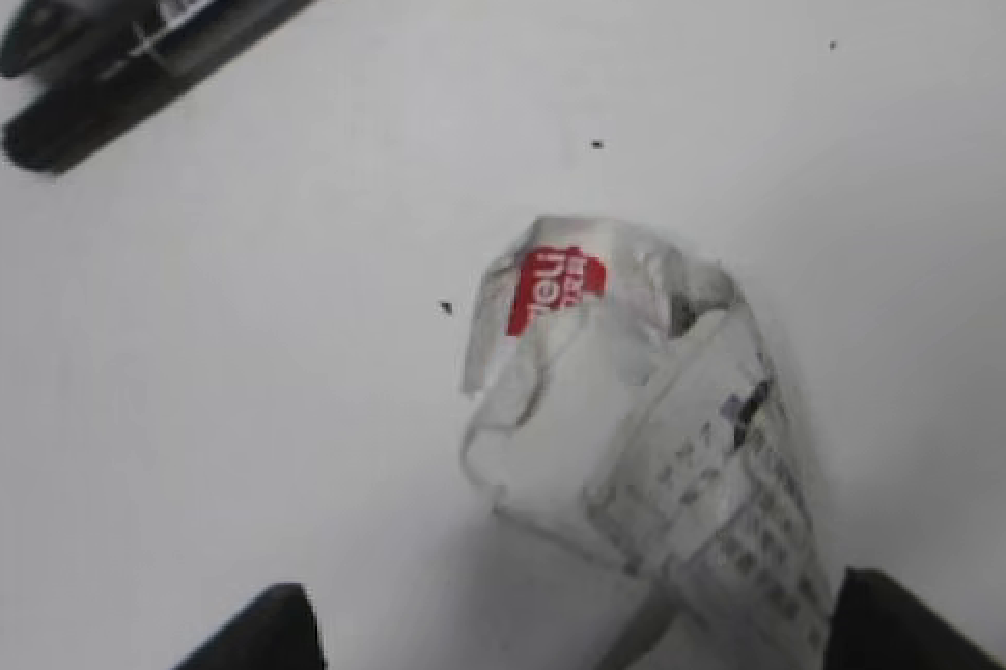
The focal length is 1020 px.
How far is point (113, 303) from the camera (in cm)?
16.5
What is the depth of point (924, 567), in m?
0.17
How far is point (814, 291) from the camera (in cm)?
15.8
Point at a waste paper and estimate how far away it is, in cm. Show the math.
Location: (646, 467)
Edge pixels: (542, 541), (806, 415)
Apparent size = sqrt((806 - 542)^2 + (541 - 415)^2) = 293 px
True size: about 4.8 cm
Distance from the camera = focal length * true size / apparent size = 1020 * 4.8 / 293 = 16.7 cm
